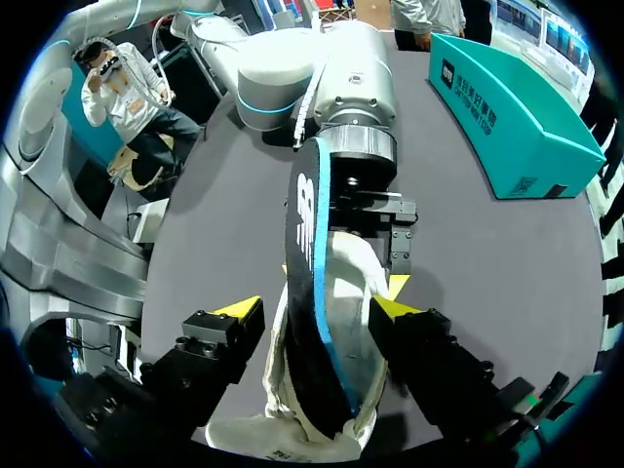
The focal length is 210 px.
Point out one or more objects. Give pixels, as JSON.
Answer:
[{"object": "insole", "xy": [307, 253]}]

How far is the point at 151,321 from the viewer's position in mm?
262

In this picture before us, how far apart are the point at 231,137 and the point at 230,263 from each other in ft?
0.978

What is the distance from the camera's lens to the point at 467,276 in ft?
0.632

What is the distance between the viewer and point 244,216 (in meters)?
0.304

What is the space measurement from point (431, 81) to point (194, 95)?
214.8 centimetres

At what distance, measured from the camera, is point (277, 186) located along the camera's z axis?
0.314 metres

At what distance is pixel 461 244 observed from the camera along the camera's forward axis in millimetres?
211

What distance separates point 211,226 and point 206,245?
1.30 inches

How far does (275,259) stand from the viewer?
26.1 centimetres

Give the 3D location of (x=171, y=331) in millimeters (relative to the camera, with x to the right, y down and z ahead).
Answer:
(-242, 178, 246)

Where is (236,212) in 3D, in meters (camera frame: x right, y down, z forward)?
(-0.128, -0.020, 0.312)

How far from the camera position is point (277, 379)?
11.1 cm

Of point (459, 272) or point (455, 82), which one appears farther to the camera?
point (455, 82)

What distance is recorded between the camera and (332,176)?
0.500 feet

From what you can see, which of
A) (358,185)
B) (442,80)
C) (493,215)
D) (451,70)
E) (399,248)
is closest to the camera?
(358,185)

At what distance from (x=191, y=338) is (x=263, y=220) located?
23.3cm

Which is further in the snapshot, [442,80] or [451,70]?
[442,80]
